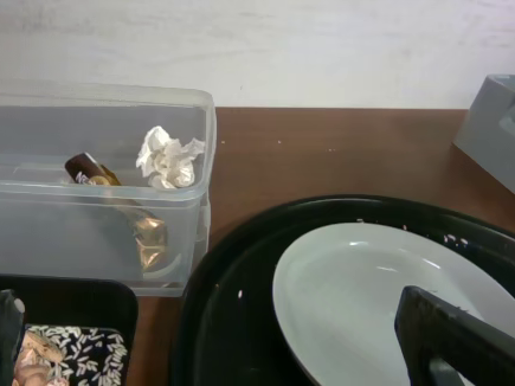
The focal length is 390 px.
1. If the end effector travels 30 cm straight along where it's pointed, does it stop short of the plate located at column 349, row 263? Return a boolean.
False
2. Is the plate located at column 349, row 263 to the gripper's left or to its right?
Right
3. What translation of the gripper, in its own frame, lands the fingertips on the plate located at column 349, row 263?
Right by 12.3 cm; down by 15.0 cm; forward by 20.2 cm
